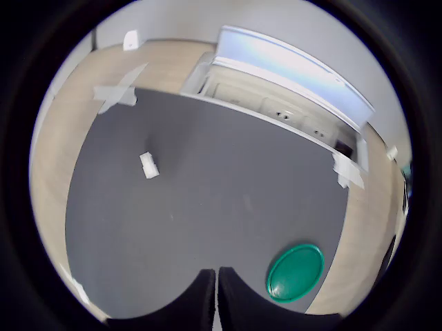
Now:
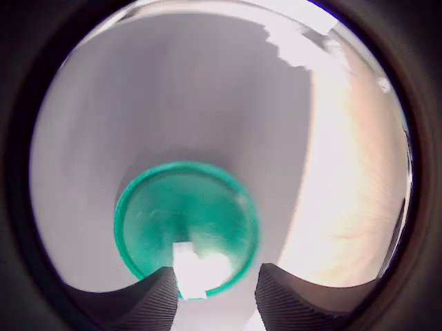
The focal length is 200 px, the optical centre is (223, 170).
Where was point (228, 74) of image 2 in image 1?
[319, 204]
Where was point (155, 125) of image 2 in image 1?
[292, 231]
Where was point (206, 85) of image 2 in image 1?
[311, 211]
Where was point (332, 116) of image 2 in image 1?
[352, 213]
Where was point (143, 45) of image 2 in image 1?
[278, 173]
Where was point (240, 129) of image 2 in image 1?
[320, 231]
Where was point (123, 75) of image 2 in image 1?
[272, 198]
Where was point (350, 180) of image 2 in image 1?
[354, 241]
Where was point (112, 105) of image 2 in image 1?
[268, 218]
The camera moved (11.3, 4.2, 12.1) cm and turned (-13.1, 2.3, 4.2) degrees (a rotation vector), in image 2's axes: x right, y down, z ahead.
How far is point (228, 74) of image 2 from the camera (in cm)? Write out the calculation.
In image 1: (319, 204)
Lens distortion: too large to triangulate
Depth by eye ~ 10.6 cm
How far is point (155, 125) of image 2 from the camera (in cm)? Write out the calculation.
In image 1: (292, 231)
Lens distortion: too large to triangulate
Depth by eye ~ 9.9 cm
